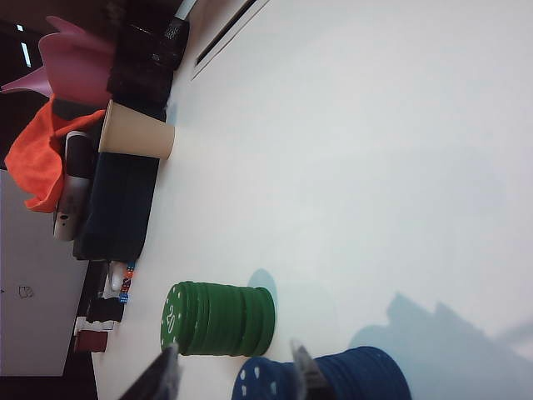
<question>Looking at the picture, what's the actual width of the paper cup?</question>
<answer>About 5.9 cm.</answer>
